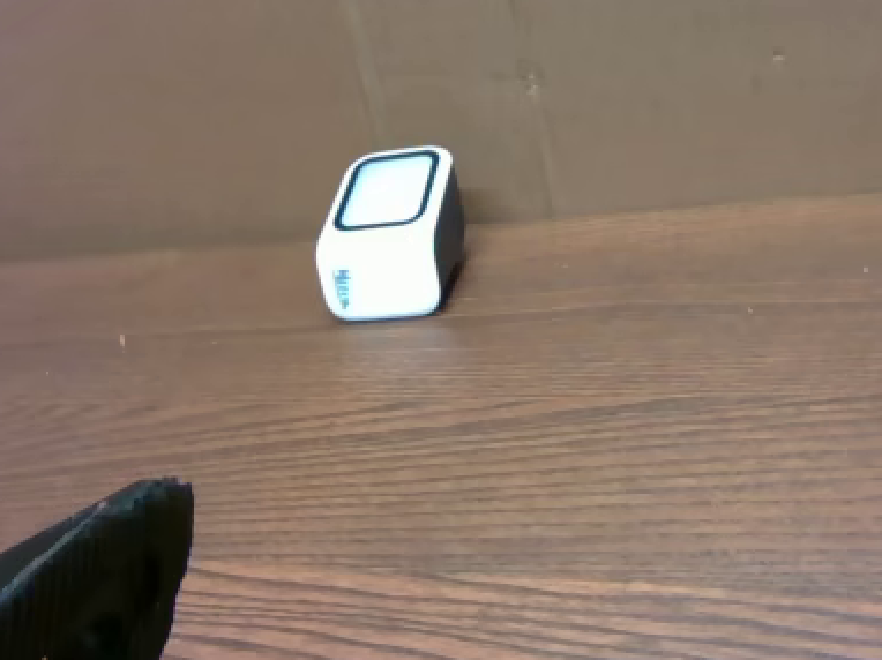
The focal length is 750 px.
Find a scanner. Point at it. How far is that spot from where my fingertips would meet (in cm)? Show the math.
Where the fingertips would meet: at (543, 522), depth ≈ 9.5 cm
Scanner: at (386, 234), depth ≈ 52.3 cm
Forward = object depth - fingertip depth = 52.3 - 9.5 = 42.8 cm
Right of the fingertips ≈ -11.0 cm
Down from the fingertips ≈ -4.4 cm
Straight-line distance = √(forward² + right² + down²) = √(42.8² + (-11.0)² + (-4.4)²) = 44.4 cm
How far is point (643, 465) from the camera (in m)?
0.362
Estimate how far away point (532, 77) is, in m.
0.613
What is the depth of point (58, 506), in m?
0.414
